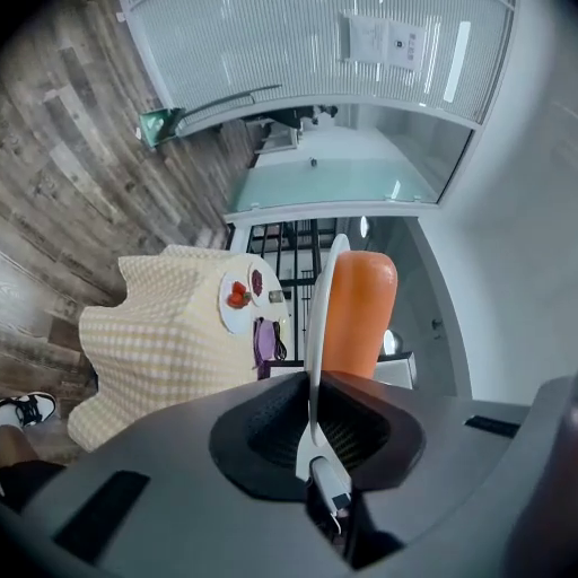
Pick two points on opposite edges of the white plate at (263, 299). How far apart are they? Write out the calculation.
Physical span ≈ 14.4 cm
Edge pixels: (253, 262), (261, 306)
Span in the image = sqrt((261 - 253)^2 + (306 - 262)^2) = 45 px
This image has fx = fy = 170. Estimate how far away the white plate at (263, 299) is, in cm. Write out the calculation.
Distance from the camera = focal length * physical span / span in the image = 170 * 14.4 / 45 = 54.4 cm
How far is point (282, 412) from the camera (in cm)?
7.3
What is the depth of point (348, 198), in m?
1.44
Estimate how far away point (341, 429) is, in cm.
7.3
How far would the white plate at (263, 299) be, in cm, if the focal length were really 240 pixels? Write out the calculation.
Distance from the camera = focal length * physical span / span in the image = 240 * 14.4 / 45 = 76.8 cm
